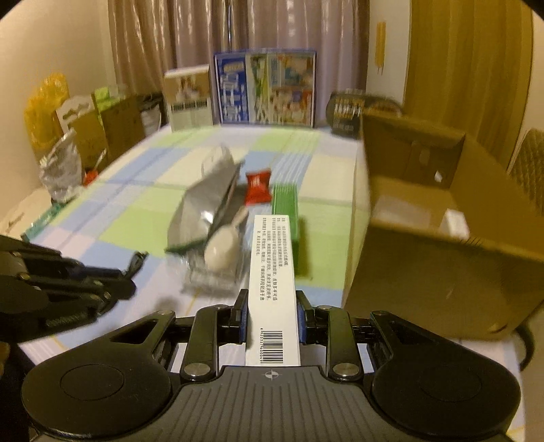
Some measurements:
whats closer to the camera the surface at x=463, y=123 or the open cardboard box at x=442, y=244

It's the open cardboard box at x=442, y=244.

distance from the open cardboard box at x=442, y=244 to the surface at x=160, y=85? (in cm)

It's about 191.9 cm.

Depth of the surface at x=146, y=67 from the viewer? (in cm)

It's roughly 141.6 cm from the lens.

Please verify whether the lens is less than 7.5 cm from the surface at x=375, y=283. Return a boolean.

false

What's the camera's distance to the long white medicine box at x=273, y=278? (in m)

0.132 m.

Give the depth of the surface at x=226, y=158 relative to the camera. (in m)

Roughly 0.427 m from the viewpoint.

